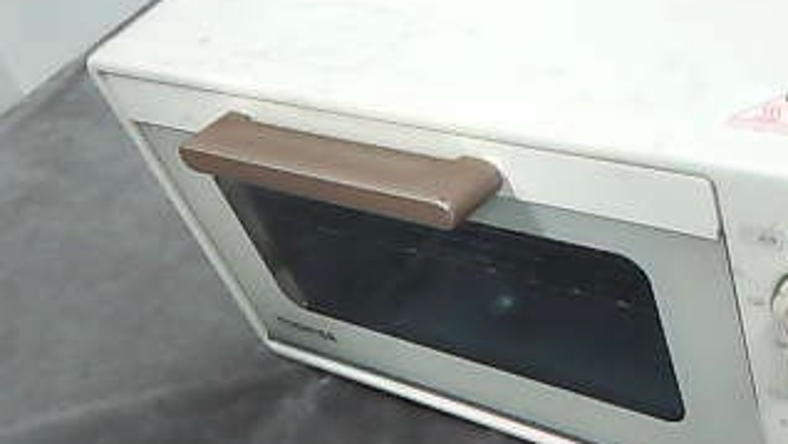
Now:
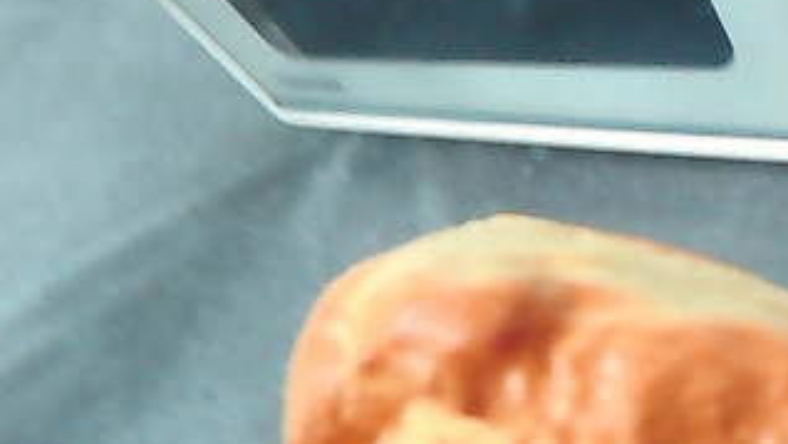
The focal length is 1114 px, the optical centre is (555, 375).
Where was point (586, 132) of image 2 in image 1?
[542, 433]
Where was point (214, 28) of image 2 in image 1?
[235, 263]
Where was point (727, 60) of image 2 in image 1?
[677, 418]
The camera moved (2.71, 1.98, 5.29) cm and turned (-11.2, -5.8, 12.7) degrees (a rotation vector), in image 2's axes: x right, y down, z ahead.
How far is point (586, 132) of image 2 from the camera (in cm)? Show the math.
In image 1: (542, 433)
Lens distortion: small
Without the rotation = (542, 433) rotated by (11.2, 5.8, -12.7) degrees = (644, 204)
Shift in y = 204 - 132 = 72 px
Pixels from centre = 204 - 375 = -171 px
Depth = (focal length · move down - pixels from centre · move ahead) / shift = (1114 · 1.98 - (-171) · 5.29) / 72 = (2205.72 - (-904.59)) / 72 = 3110.31 / 72 = 43.2 cm
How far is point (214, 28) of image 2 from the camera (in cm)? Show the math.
In image 1: (235, 263)
Lens distortion: small
Without the rotation = (235, 263) rotated by (11.2, 5.8, -12.7) degrees = (304, 106)
Shift in x = 304 - 214 = 90 px
Pixels from centre = 304 - 555 = -251 px
Depth = (focal length · move right - pixels from centre · move ahead) / shift = (1114 · 2.71 - (-251) · 5.29) / 90 = (3018.94 - (-1327.79)) / 90 = 4346.73 / 90 = 48.3 cm
